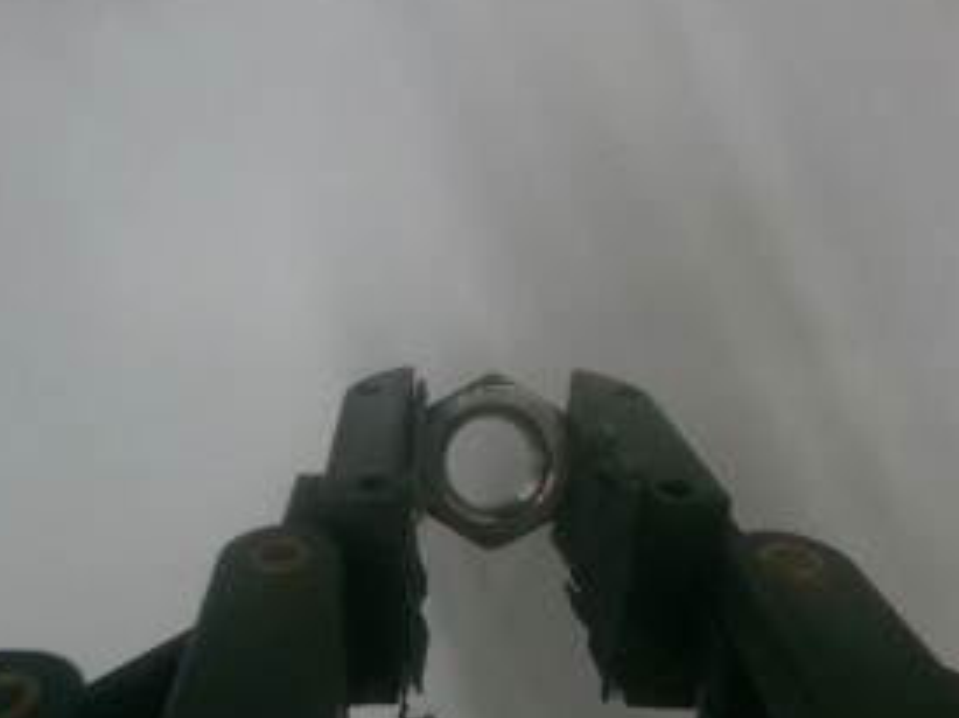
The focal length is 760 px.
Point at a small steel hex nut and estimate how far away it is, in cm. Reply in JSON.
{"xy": [491, 527], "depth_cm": 9.9}
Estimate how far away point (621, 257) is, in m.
0.153
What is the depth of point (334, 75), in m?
0.157
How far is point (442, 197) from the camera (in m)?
0.154
